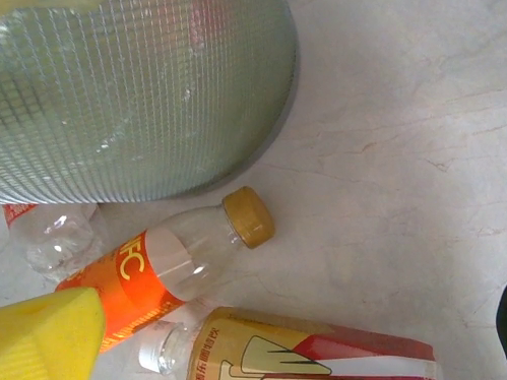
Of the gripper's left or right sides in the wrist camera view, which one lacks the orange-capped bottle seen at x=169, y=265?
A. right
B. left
A.
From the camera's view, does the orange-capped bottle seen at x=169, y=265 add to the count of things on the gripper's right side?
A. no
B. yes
A.
